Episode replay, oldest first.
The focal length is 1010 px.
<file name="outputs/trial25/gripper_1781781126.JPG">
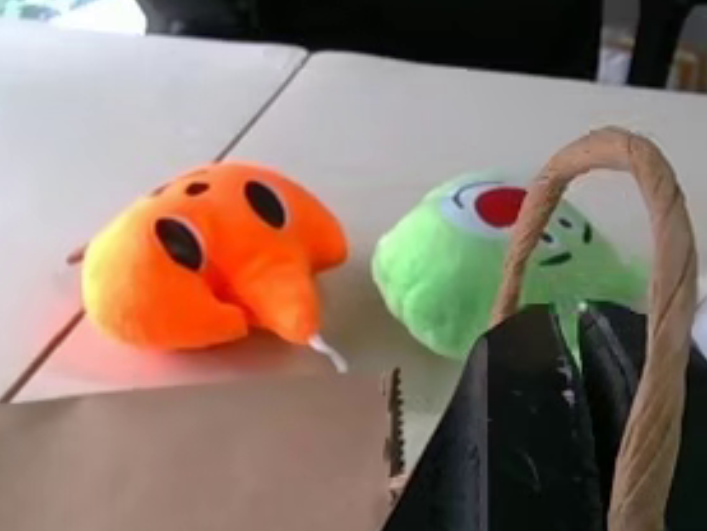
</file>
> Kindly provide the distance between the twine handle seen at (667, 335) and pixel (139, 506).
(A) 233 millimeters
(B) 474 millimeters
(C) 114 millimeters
(A) 233 millimeters
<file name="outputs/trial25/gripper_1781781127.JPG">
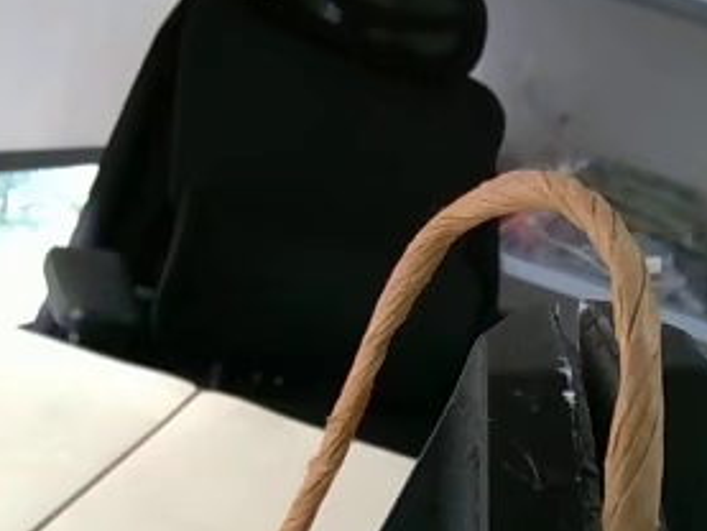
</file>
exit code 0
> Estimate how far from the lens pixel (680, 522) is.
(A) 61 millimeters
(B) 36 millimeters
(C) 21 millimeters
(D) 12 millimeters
(A) 61 millimeters
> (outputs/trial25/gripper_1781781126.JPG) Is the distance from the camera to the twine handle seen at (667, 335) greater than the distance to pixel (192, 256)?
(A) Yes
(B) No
(B) No
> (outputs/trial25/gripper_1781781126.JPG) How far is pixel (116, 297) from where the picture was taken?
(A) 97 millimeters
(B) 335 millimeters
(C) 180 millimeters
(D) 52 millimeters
(B) 335 millimeters
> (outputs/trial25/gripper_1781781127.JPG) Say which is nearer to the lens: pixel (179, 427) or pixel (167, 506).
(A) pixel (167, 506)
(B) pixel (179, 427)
(A) pixel (167, 506)
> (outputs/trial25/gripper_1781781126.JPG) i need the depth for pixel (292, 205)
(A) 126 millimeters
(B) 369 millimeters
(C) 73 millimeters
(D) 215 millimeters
(B) 369 millimeters
